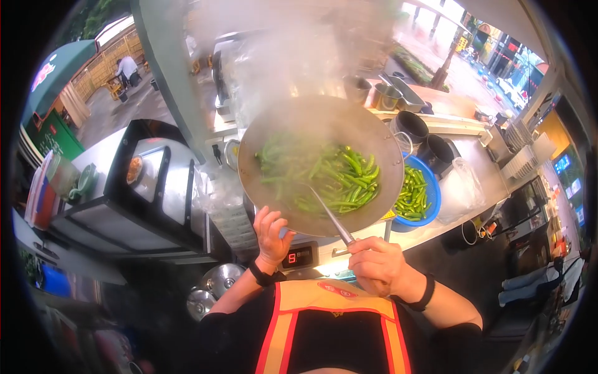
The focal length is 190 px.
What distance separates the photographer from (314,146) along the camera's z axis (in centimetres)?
54.9

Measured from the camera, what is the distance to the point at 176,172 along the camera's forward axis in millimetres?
714

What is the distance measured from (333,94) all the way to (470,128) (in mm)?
1173

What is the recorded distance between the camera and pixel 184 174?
80.5 cm

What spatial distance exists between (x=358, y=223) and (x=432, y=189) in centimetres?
49.9

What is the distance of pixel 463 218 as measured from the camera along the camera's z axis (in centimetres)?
70.2

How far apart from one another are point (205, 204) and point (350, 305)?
66.3 centimetres

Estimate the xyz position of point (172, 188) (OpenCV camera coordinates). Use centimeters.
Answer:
(-56.2, -2.3, 66.5)

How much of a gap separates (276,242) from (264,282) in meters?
0.11

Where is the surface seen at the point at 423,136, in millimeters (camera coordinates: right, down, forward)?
(512, -252, 697)

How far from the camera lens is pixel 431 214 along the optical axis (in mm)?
645

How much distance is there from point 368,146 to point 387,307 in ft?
1.49

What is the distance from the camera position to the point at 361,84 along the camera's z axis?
830 mm

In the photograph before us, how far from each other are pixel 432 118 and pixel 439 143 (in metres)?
0.36

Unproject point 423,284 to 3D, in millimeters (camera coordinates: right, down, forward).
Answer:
(205, 158, 260)

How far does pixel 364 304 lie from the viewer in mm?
281

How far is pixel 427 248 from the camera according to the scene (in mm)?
1419

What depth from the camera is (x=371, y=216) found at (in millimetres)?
424
